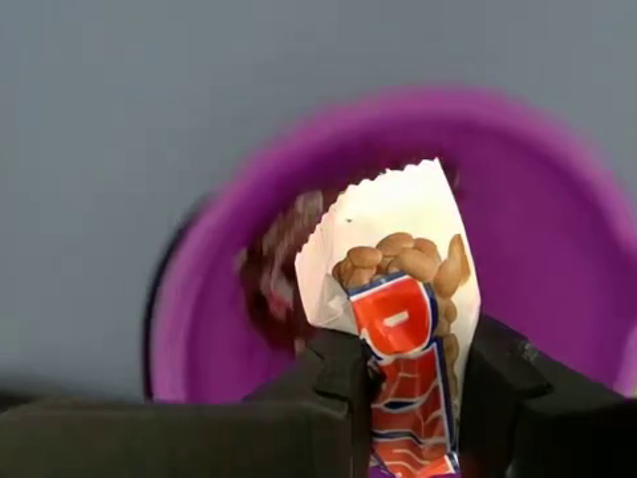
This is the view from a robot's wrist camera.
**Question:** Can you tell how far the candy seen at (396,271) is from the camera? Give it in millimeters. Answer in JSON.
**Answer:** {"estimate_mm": 78}

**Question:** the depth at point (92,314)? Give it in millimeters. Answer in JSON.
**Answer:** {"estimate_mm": 246}

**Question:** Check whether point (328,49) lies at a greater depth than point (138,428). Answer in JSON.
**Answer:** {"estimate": true}

